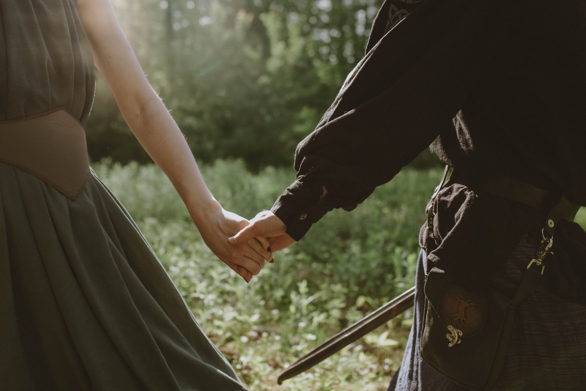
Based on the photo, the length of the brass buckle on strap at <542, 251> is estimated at 2.7 in.
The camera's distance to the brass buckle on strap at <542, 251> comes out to 28.3 in.
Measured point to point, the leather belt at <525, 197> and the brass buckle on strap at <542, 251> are 3.3 in apart.
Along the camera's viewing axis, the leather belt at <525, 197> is 28.5 in out.
